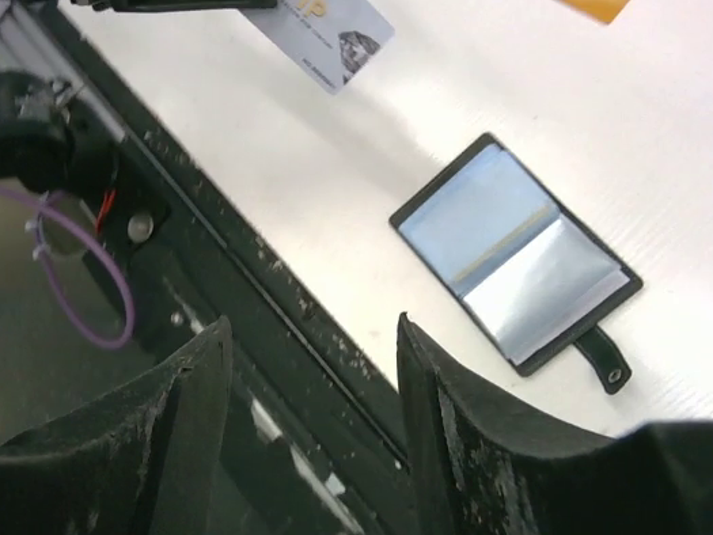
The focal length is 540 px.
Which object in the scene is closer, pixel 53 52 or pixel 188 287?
pixel 188 287

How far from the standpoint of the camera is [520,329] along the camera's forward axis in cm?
37.8

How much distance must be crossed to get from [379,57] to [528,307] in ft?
0.799

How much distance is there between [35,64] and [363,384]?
0.543 metres

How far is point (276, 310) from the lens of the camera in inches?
18.12

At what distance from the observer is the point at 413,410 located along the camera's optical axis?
0.119m

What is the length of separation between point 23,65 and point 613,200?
65.7cm

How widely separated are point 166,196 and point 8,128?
0.146 metres

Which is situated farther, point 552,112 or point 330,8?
point 552,112

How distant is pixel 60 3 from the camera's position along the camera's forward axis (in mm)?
610

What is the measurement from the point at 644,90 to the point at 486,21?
13.1 centimetres

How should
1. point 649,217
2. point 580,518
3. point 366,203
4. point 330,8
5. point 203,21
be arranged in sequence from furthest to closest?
point 203,21 → point 366,203 → point 649,217 → point 330,8 → point 580,518

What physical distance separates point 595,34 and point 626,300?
7.78 inches

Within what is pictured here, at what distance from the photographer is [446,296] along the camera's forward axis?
16.17 inches

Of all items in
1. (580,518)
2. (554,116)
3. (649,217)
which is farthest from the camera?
(554,116)

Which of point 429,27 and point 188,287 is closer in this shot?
point 429,27

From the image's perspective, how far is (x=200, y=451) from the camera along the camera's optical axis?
0.362 ft

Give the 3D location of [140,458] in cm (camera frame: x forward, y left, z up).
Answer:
(7.7, 3.2, -2.8)

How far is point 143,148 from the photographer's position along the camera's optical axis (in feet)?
1.759

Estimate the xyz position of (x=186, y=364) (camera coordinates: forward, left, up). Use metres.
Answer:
(0.109, 0.035, -0.020)

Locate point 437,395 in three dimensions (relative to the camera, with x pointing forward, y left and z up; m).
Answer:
(0.093, -0.014, -0.022)

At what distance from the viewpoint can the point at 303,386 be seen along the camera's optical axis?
1.452ft

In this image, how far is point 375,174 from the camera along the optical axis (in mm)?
444
